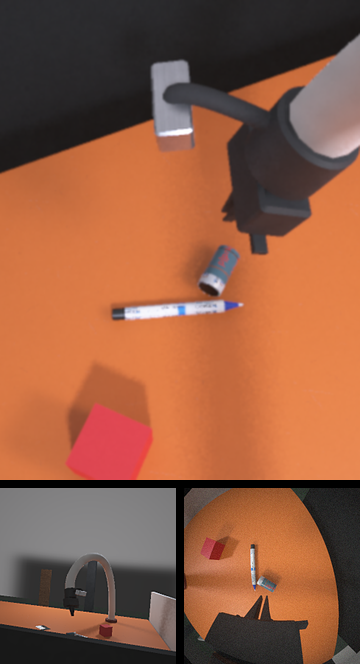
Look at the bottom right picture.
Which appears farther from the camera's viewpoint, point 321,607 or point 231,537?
point 321,607

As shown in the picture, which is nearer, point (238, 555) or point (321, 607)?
point (238, 555)

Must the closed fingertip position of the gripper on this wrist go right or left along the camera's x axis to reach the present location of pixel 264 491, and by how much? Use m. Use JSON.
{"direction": "left", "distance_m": 0.039}

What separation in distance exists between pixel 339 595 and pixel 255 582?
76.9 cm

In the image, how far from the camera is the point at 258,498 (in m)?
0.191

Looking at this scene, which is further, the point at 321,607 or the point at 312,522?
the point at 321,607

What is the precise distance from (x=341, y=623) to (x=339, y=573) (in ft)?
2.181

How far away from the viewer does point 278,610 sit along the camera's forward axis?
9.52 inches

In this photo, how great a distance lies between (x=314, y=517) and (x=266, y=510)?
511 millimetres

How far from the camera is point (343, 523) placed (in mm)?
240

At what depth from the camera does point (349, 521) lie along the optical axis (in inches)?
7.40

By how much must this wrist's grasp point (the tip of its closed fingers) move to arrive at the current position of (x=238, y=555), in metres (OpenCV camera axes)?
(-0.092, -0.094, 0.102)

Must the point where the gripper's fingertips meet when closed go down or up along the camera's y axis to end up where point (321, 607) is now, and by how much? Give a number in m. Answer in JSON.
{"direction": "down", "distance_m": 0.093}

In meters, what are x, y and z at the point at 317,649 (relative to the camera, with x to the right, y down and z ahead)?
(0.283, 0.509, 0.291)

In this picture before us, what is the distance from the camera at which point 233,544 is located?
0.215 metres

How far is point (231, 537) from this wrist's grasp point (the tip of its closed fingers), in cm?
22.1

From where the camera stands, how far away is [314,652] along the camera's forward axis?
0.295 m

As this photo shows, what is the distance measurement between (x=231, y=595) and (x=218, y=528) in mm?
245

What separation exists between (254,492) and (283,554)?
12.00 inches

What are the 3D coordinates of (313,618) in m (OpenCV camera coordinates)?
(0.157, 0.168, 0.248)

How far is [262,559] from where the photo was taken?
0.222 m

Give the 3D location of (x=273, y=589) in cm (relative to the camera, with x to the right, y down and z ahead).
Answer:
(0.4, 3.6, 20.6)

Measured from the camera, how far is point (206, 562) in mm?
222

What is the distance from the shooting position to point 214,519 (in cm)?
20.0

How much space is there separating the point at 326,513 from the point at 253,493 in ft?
1.535
